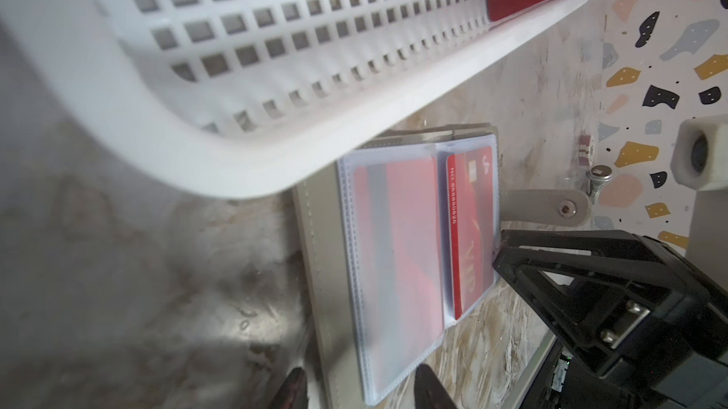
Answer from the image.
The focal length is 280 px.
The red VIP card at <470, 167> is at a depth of 0.150 m.
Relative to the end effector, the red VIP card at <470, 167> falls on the right.
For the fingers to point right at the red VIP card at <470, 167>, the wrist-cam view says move up.
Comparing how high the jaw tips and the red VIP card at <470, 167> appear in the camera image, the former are lower.
